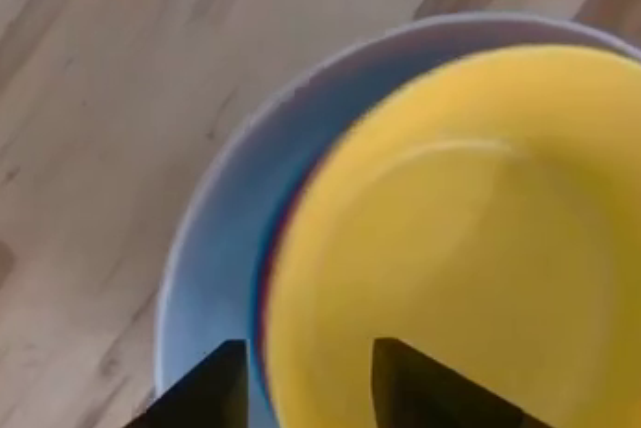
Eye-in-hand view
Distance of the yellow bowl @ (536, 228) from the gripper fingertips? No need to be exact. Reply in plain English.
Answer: About 8cm.
